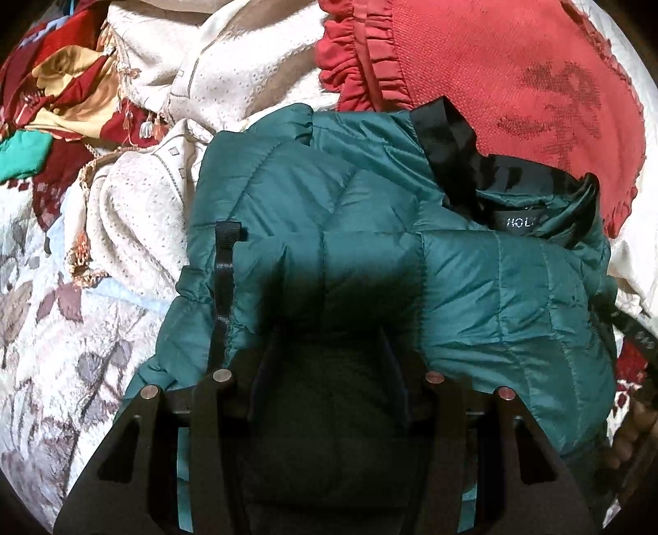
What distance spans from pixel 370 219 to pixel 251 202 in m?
0.064

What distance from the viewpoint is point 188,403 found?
66 mm

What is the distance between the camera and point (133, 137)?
0.228 metres

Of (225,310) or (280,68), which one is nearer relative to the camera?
(225,310)

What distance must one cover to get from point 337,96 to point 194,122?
140 mm

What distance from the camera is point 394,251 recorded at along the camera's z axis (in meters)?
0.107

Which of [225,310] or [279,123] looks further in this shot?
[279,123]

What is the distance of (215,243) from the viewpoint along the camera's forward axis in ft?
0.357

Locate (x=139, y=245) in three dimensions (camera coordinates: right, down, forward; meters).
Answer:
(-0.122, -0.017, 0.132)

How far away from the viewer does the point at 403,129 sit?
0.151m

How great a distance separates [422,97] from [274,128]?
106mm

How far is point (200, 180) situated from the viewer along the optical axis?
0.147 m

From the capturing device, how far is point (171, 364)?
105mm

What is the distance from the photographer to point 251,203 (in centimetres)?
12.8

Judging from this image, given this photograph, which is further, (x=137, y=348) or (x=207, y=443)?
(x=137, y=348)

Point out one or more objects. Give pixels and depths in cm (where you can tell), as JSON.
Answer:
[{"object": "black strap", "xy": [224, 271]}, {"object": "green puffer jacket", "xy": [473, 280]}, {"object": "red frilled cushion", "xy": [494, 74]}, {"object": "cream knitted garment", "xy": [136, 218], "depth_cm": 13.3}, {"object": "patterned bedspread", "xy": [49, 329]}]

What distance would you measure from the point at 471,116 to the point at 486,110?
1.3cm

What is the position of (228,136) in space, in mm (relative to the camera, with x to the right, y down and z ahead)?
(-68, -95, 150)
